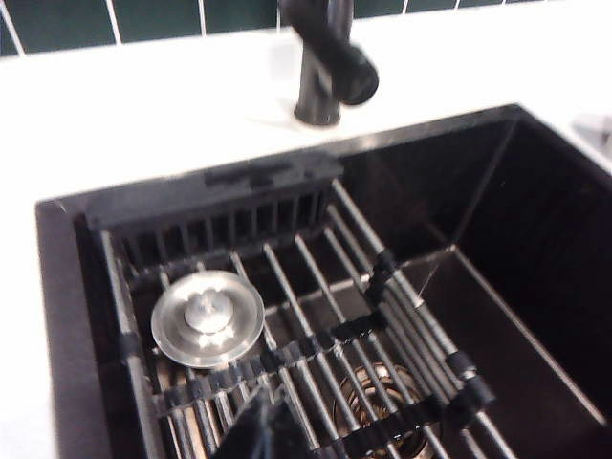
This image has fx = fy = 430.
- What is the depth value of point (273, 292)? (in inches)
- The estimated depth of point (273, 292) from the camera is 17.1 in.
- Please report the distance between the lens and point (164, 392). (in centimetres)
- The camera sees point (164, 392) at a depth of 31.0 cm.
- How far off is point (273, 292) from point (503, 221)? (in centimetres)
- The Euclidean distance from point (503, 221) to point (273, 292) measures 29.6 cm.
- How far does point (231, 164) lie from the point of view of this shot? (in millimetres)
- The range from the camera to point (231, 164) is 377 mm.
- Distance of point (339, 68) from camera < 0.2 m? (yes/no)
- No
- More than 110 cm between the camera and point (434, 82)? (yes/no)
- No
